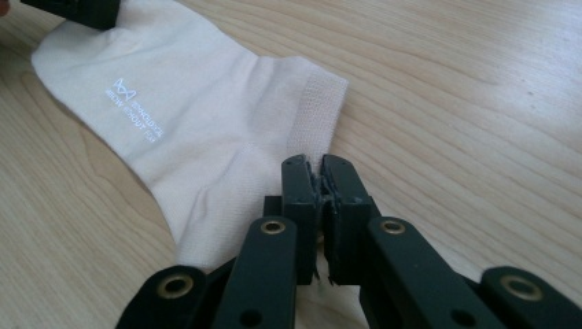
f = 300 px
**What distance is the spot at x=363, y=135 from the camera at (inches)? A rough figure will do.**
About 5 in.

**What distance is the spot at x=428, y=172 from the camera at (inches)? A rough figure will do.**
About 5 in.

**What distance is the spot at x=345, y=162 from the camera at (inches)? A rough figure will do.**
About 4 in.

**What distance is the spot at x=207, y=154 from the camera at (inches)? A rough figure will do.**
About 4 in.

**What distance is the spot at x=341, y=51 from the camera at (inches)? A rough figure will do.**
About 6 in.

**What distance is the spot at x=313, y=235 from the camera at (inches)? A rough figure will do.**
About 3 in.

